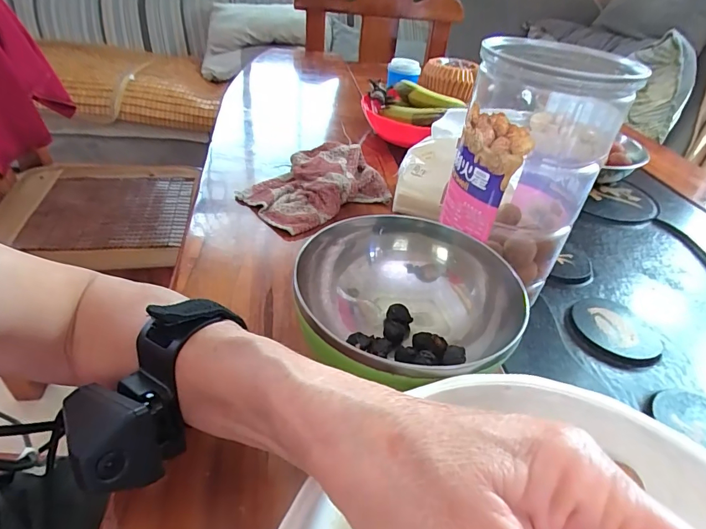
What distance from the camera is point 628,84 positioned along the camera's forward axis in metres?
0.259

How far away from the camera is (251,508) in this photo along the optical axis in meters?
0.232

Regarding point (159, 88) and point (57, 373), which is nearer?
point (57, 373)

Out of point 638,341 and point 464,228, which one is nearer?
point 464,228

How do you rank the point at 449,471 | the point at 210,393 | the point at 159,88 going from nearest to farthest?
the point at 449,471, the point at 210,393, the point at 159,88

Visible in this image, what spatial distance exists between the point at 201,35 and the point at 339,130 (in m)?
2.294

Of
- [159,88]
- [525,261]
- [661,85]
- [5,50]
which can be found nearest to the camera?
[525,261]

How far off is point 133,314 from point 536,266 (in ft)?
0.950

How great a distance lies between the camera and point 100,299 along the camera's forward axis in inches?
10.03

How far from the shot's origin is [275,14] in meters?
2.096

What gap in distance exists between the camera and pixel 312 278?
31.2 cm

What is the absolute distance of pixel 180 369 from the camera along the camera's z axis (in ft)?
0.645

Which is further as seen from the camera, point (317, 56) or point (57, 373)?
point (317, 56)

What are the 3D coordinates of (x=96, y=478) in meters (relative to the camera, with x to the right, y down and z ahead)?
(-0.100, 0.084, 0.166)

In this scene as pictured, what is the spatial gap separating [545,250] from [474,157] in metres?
0.093

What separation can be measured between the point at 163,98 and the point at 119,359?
2024 millimetres

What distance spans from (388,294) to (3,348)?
23.9 centimetres

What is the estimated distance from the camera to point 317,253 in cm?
31.3

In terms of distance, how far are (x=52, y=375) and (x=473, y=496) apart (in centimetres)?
27.3

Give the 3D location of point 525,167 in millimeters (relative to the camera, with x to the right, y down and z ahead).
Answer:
(155, -88, 382)

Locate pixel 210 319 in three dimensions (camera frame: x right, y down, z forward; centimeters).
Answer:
(-7.1, 2.7, 21.2)

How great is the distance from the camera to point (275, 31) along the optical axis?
208.8 cm

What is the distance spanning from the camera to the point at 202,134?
6.428ft
